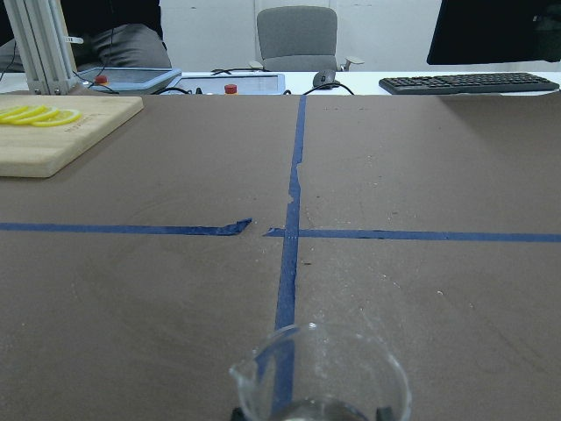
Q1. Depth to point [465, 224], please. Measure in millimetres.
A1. 315 mm

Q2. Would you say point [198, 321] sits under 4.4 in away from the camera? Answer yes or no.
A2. no

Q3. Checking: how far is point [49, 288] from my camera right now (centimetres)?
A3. 25.4 cm

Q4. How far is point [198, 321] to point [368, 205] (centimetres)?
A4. 17.8 cm

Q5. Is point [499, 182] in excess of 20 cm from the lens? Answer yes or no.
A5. yes

